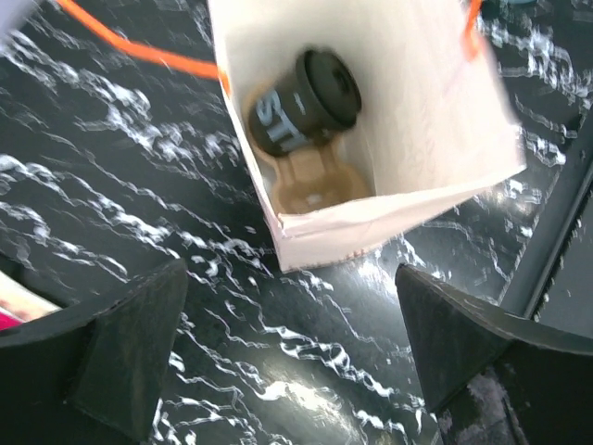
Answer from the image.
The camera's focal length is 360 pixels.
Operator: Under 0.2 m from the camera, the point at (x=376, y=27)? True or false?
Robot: false
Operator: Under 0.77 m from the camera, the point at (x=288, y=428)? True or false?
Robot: true
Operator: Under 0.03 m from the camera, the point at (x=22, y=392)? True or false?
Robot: false
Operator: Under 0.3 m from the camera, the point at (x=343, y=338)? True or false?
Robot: false
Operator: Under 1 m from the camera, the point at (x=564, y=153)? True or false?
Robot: true
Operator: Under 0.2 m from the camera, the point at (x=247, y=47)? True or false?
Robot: false
